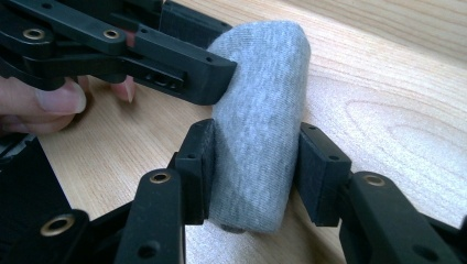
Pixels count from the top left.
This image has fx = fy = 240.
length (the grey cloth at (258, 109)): 0.071 meters
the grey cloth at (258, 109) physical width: 0.029 meters
